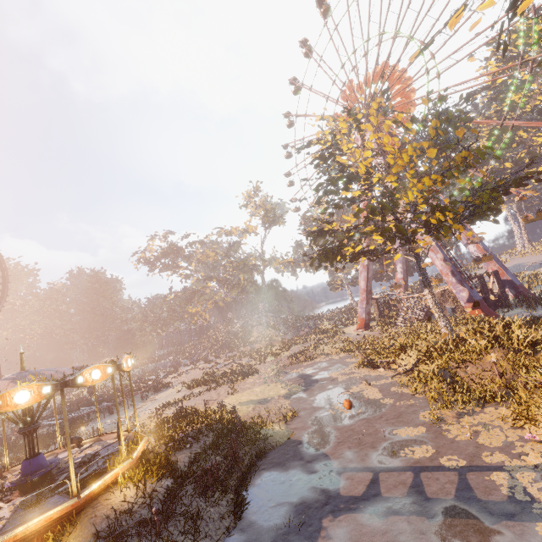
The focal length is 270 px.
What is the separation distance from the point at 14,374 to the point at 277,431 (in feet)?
37.3

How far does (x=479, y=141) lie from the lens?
6384 centimetres

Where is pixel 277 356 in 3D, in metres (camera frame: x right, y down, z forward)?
(0.73, 9.93, 31.31)

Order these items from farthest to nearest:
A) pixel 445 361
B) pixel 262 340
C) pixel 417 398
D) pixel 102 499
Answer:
pixel 262 340 → pixel 445 361 → pixel 417 398 → pixel 102 499

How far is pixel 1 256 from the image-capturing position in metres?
33.6

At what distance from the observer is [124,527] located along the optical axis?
25.5 ft

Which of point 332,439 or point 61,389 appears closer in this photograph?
point 61,389

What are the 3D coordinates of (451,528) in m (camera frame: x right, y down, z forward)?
(4.33, 6.15, 6.49)

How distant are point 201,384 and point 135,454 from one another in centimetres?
1642

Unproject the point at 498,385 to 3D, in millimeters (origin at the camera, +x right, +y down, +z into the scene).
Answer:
(10377, 5237, 12367)

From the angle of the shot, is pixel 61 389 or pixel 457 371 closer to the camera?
pixel 61 389

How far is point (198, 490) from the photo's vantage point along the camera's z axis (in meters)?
8.87

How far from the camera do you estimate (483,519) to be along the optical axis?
6.50 m

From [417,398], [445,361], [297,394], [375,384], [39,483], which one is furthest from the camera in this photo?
[297,394]

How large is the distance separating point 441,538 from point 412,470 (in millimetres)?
2503

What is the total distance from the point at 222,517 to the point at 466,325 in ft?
81.2

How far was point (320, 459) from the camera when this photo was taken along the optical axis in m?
10.6

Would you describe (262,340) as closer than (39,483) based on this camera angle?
No

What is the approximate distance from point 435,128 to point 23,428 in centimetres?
2502

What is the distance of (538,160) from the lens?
41875 millimetres

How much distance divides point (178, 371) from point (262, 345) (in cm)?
1491

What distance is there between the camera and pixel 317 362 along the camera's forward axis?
89.0ft

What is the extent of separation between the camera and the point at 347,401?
14516mm
